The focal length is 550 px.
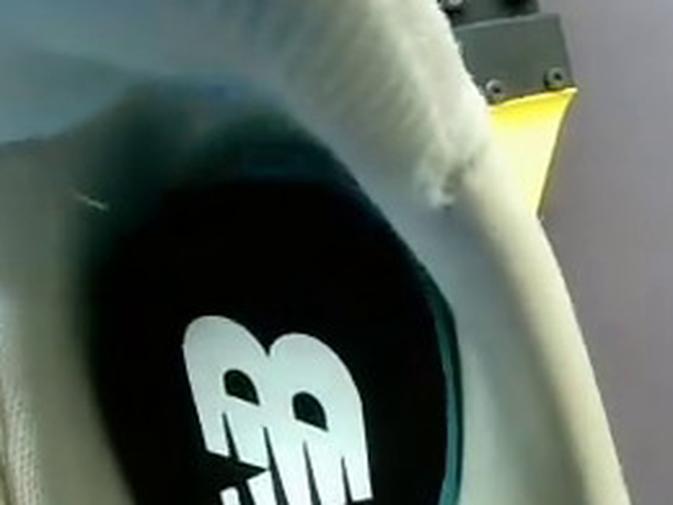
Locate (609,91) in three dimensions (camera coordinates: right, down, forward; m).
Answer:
(0.075, -0.049, 0.136)

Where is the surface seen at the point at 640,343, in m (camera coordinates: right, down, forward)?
(0.080, 0.021, 0.126)

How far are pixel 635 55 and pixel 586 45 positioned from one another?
0.016 metres

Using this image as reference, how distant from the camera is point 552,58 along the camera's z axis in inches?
3.11

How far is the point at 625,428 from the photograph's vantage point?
12.4 centimetres

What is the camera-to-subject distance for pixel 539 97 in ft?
0.266

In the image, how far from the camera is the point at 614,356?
0.126 meters

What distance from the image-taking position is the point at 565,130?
13.5cm

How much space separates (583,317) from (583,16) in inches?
3.51

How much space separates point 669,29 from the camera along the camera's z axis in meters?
0.138

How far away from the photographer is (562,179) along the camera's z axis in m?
0.133

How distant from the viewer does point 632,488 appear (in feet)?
0.398

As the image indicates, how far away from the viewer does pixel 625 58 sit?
13.8 cm

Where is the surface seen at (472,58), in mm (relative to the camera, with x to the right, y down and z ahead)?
(20, -30, 78)
